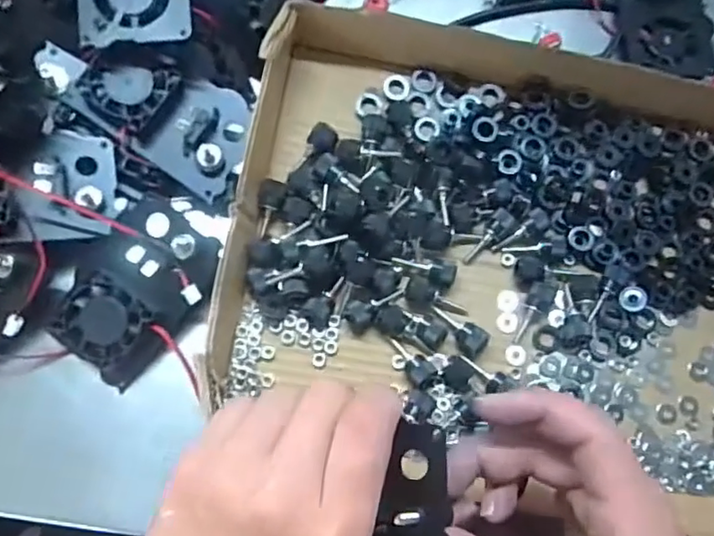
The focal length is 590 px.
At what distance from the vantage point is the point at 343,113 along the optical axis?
36.4cm

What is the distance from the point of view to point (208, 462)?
0.202 metres

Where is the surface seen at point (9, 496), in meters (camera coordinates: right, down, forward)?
(-0.184, 0.123, 0.322)

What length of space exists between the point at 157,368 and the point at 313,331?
0.278 ft

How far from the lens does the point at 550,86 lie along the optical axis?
35.6 centimetres

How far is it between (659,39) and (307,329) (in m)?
0.285

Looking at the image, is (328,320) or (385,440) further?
(328,320)

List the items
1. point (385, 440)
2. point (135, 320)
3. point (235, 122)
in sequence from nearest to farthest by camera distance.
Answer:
point (385, 440), point (135, 320), point (235, 122)

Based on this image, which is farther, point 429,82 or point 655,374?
point 429,82

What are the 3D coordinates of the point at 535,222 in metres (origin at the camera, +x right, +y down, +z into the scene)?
(0.101, -0.025, 0.331)

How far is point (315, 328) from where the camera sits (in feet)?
1.058

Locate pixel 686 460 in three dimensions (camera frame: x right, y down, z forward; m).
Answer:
(0.181, 0.105, 0.298)

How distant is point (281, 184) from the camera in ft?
1.112

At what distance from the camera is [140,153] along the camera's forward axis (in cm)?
34.1

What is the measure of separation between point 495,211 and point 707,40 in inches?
7.23

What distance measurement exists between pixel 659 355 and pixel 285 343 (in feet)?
0.695

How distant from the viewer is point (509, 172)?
341 mm

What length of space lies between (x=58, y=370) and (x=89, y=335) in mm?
32

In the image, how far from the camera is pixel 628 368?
0.316 metres

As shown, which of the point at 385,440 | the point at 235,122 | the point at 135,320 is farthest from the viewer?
the point at 235,122

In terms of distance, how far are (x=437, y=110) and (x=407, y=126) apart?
2.2cm

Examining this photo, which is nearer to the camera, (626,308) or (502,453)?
(502,453)

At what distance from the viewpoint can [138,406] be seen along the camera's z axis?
31.9 cm
